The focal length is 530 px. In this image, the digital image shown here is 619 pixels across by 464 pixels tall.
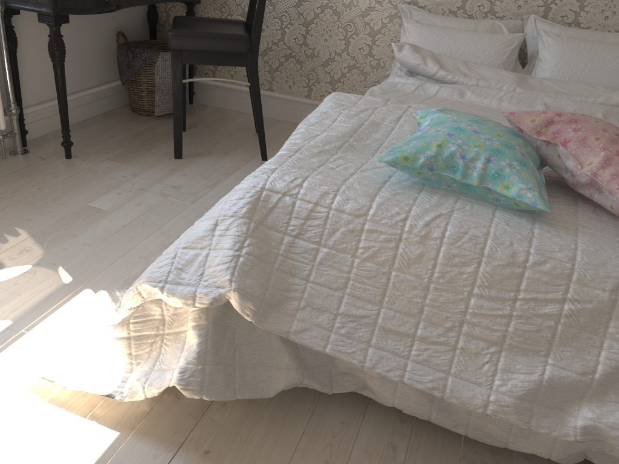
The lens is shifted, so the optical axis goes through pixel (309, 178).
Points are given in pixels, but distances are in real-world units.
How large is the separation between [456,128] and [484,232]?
27 centimetres

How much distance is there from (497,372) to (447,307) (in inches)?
5.9

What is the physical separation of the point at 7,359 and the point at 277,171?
81cm

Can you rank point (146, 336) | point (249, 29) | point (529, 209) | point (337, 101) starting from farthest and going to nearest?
1. point (249, 29)
2. point (337, 101)
3. point (146, 336)
4. point (529, 209)

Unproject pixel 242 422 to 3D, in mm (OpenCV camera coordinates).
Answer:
(-151, 547, 1197)

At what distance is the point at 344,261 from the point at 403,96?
1.04 meters

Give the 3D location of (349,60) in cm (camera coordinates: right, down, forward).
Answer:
(21, -63, 286)

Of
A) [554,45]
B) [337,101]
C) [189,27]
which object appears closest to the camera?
[337,101]

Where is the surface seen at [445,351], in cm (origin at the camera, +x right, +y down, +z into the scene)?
(27, 34, 106)

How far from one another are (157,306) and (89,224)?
830 mm

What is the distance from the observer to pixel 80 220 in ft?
6.28

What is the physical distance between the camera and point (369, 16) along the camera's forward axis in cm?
274

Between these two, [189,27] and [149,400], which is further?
[189,27]

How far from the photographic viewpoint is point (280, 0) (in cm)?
288

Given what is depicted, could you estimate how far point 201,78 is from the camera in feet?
8.35

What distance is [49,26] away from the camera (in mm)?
2125

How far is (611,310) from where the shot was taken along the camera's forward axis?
977 mm

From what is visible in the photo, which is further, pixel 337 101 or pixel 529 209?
pixel 337 101

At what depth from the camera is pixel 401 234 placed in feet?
3.62

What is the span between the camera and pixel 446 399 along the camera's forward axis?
1.03 meters

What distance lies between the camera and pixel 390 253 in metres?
1.10

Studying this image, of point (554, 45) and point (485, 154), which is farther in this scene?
point (554, 45)

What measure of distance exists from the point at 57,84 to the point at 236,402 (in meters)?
1.61
